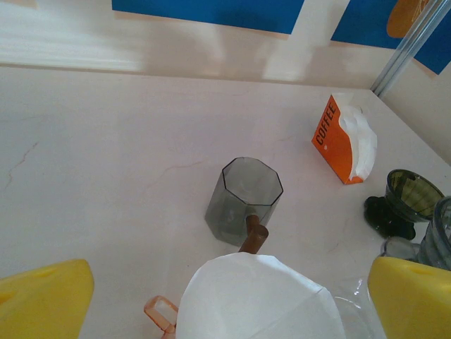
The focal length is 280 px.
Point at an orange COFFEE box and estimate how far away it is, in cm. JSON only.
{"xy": [337, 145], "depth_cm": 53.6}
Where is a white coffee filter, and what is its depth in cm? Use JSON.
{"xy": [257, 300], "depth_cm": 18.3}
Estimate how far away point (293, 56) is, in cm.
74.1
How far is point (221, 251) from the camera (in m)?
0.387
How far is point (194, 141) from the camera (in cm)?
52.7
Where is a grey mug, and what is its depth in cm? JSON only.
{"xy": [243, 198], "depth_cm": 36.2}
